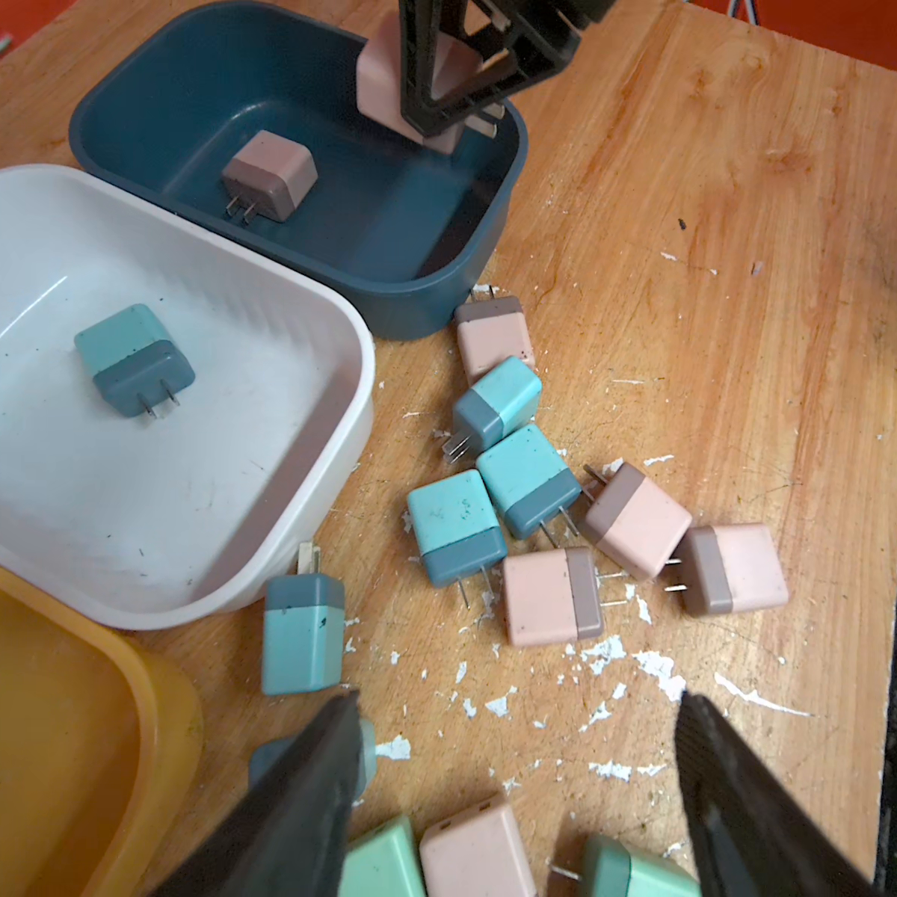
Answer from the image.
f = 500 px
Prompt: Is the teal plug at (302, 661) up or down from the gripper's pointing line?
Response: For pointing at the teal plug at (302, 661), the required vertical shift in gripper coordinates is down.

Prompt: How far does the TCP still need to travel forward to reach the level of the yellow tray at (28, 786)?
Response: The along-axis distance from the fingertips to the yellow tray at (28, 786) works out to 6.8 centimetres.

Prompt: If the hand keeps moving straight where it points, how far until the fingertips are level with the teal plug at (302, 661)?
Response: For the fingertips to be even with the teal plug at (302, 661), the arm must advance 8.6 centimetres.

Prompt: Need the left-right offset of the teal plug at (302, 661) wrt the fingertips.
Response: The off-center distance of the teal plug at (302, 661) from the gripper centerline is 8.8 centimetres to the left.

